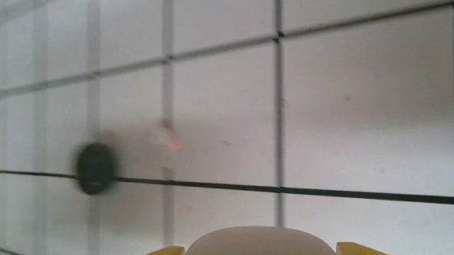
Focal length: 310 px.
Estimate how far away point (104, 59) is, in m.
0.30
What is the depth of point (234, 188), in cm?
22.3
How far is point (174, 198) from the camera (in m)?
0.25
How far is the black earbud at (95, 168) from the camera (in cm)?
27.4
